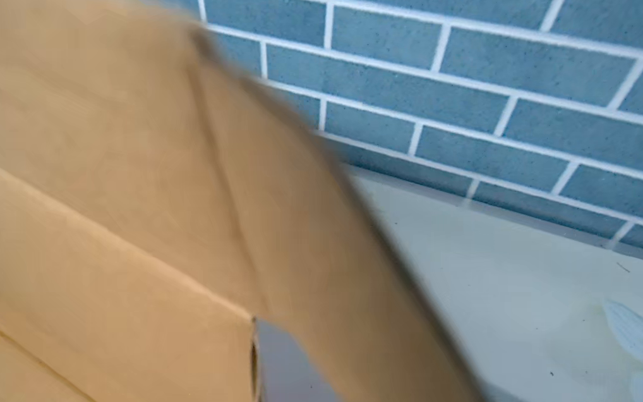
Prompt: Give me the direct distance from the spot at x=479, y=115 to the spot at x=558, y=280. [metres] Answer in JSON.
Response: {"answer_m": 0.139}

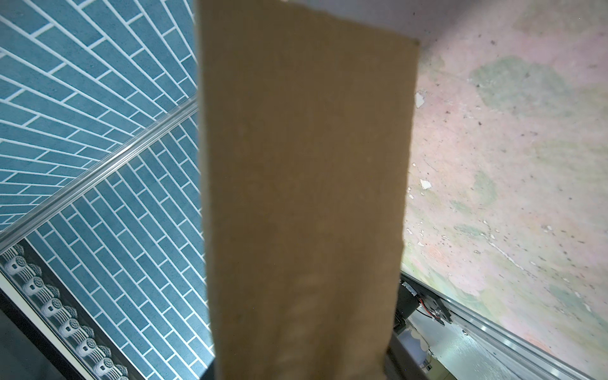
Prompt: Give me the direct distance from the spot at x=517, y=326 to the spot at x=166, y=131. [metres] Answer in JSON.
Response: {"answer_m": 0.937}

